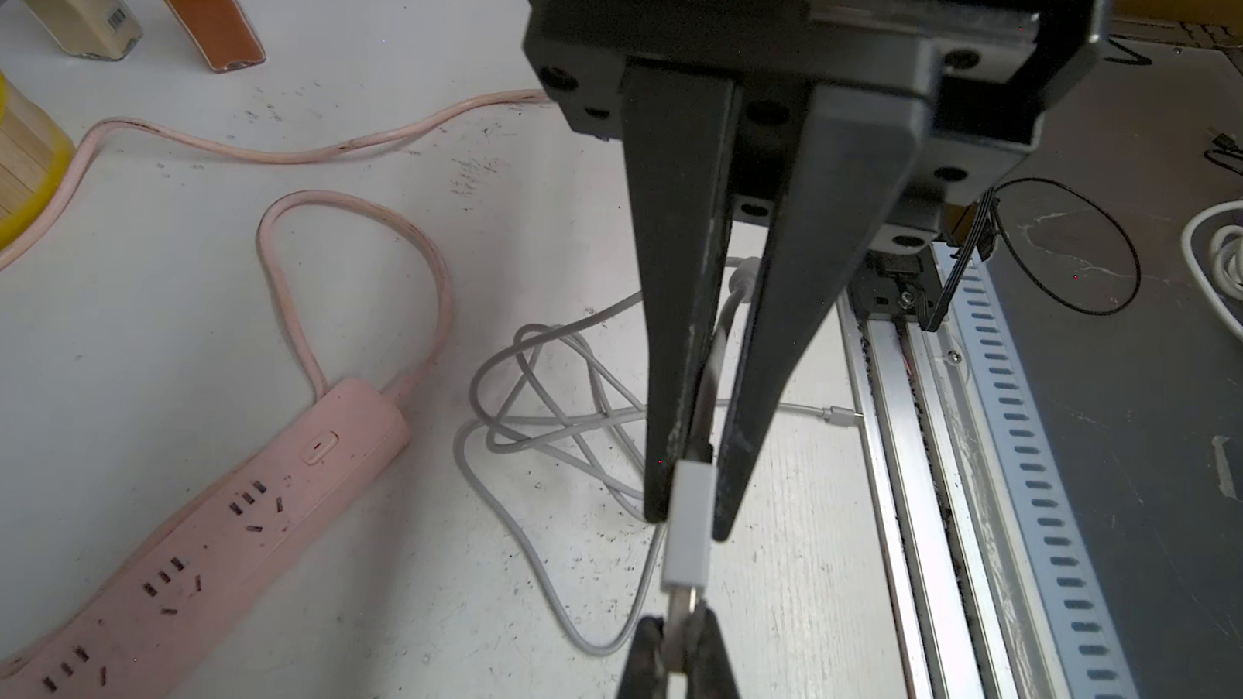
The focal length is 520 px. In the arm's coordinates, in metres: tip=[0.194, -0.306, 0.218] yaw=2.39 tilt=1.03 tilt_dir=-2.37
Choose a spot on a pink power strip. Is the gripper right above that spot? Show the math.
Pink power strip: pixel (92, 687)
Going straight down, the gripper lands at: (634, 667)
Offset right in the picture ≈ -0.231 m
Offset up in the picture ≈ -0.006 m
Picture right, in the arm's axes = (cos(yaw), sin(yaw)) = (cos(2.39), sin(2.39)) = (-0.731, 0.683)
Picture up, in the arm's axes = (-sin(yaw), cos(yaw)) = (-0.683, -0.731)
Move = offset right × picture right + offset up × picture up = -0.231 × (-0.731, 0.683) + (-0.006) × (-0.683, -0.731) = (0.173, -0.153) m
New position = tip + move = (0.194, -0.306) + (0.173, -0.153) = (0.367, -0.459) m
Length of the move = √(0.173² + (-0.153)²) = 0.231 m
Lined up (within 0.02 m)? 0.231 ≥ 0.02, so no
